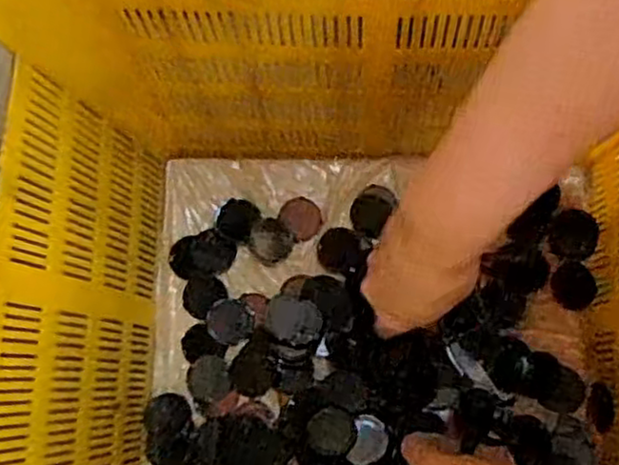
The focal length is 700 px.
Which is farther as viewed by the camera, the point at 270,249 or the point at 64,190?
the point at 270,249

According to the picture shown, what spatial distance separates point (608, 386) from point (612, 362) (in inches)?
0.75

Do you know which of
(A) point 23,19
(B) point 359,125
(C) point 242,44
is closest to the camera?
(A) point 23,19

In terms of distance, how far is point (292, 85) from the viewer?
47.8cm

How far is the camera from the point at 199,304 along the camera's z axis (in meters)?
0.549

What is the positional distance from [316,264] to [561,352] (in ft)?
0.638

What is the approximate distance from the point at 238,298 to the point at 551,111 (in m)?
0.308

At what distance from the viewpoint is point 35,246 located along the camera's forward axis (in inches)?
15.93

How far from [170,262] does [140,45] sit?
0.178 m

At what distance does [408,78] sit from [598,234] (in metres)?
0.191

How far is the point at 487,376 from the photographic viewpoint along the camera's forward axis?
0.507m

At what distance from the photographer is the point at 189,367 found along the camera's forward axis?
54.0cm

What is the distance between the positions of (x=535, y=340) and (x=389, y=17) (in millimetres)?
261

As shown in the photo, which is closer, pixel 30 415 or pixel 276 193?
pixel 30 415

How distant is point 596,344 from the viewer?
0.502 metres

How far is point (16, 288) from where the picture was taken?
389 mm

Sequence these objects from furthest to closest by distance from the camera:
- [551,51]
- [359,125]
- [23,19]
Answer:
[359,125] > [23,19] > [551,51]

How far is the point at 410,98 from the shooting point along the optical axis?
1.585ft

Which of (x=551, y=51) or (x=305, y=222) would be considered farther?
(x=305, y=222)

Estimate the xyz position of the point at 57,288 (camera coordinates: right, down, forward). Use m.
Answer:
(-0.148, 0.033, 0.423)

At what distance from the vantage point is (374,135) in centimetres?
53.9

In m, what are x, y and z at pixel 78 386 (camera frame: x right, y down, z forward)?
(-0.142, 0.095, 0.442)

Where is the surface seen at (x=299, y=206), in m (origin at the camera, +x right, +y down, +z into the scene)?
(-0.008, -0.021, 0.560)
